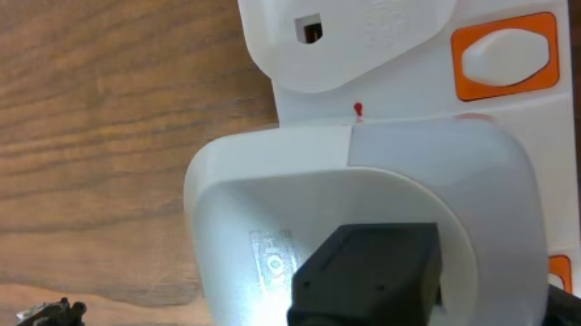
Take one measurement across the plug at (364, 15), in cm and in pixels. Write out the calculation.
Actual size ≈ 4.5 cm
Endpoints: (241, 15), (450, 15)
Size in the image = 450 − 241 = 209 px
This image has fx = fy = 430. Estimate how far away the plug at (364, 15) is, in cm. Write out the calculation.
Depth = focal length × actual size ÷ size in the image = 430 × 4.5 ÷ 209 = 9.3 cm
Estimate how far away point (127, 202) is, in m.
0.167
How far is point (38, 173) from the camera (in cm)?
18.2
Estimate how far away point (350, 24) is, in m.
0.091
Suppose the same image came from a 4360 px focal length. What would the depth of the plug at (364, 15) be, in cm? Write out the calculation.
Depth = focal length × actual size ÷ size in the image = 4360 × 4.5 ÷ 209 = 93.9 cm
